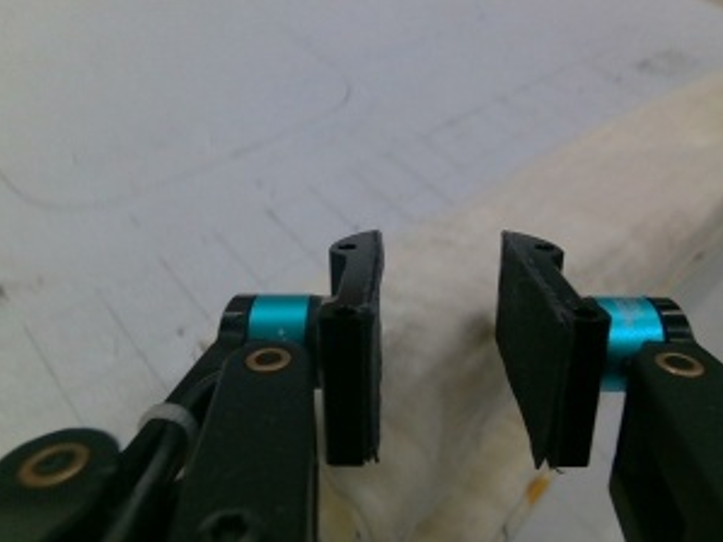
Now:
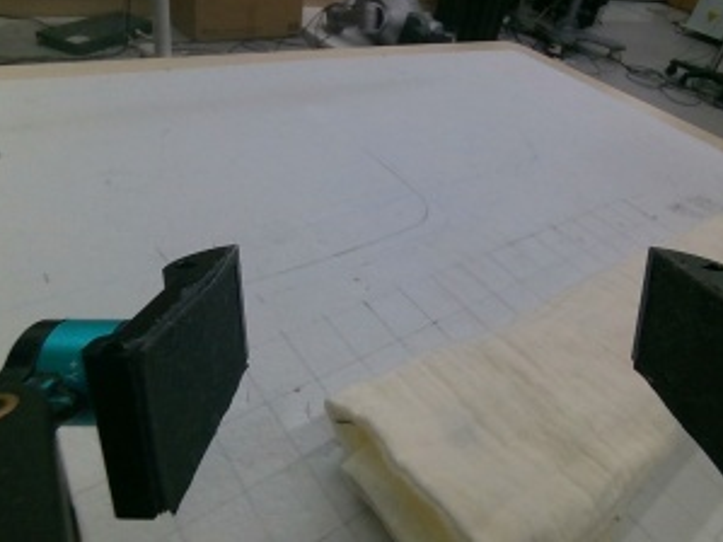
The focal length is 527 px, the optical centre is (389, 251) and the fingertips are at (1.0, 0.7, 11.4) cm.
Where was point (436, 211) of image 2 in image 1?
[361, 91]
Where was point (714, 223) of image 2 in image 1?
[685, 82]
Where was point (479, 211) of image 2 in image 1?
[414, 86]
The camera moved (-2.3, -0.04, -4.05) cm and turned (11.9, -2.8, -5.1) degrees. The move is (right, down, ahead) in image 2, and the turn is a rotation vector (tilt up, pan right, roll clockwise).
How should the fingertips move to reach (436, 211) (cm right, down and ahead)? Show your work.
Same point in image 1: (361, 91)
Lens distortion: small
Without the rotation = (361, 91) rotated by (-11.9, 2.8, 5.1) degrees = (396, 204)
Disparity in x = 396 − 436 = -40 px
Pixels from centre = 396 − 389 = 7 px
Depth = (focal length × move right − pixels from centre × move ahead) / disparity = (527 × (-2.3) − 7 × (-4.05)) / (-40) = (-1212.1 − (-28.35)) / (-40) = -1183.75 / (-40) = 29.6 cm
Right of the camera = (x − centre x) × depth / focal length = (436 − 389) × 29.6 / 527 = 2.6 cm
Down from the camera = (y − centre y) × depth / focal length = (211 − 251) × 29.6 / 527 = -2.2 cm
From the fingertips = (right, down, depth) − fingertips = (2.6, -2.2, 29.6) − (1.0, 0.7, 11.4) = (1.6, -2.9, 18.2) cm
Is that point where the fingertips would close? no
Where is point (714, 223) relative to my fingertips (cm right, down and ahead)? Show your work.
Same point in image 1: (685, 82)
Lens distortion: small
Without the rotation = (685, 82) rotated by (-11.9, 2.8, 5.1) degrees = (717, 221)
Disparity in x = 717 − 714 = 3 px, too small to triangulate
Depth by eye ≈ 30.4 cm
Right of the camera ≈ 18.9 cm
Down from the camera ≈ -1.6 cm
From the fingertips = (right, down, depth) − fingertips = (18.9, -1.6, 30.4) − (1.0, 0.7, 11.4) = (17.9, -2.3, 19.0) cm
Is that point where the fingertips would close? no
